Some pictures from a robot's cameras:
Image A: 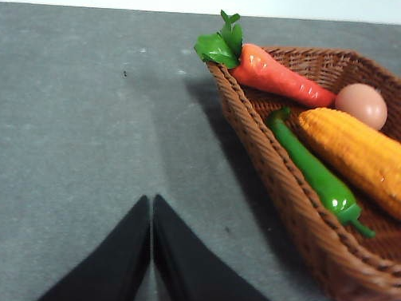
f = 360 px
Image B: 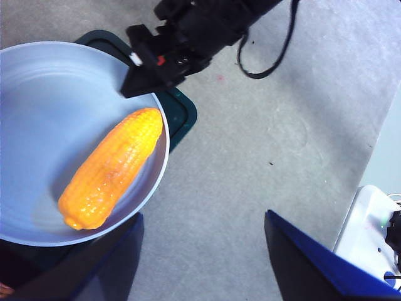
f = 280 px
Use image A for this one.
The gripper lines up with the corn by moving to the right.
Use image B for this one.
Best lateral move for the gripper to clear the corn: right.
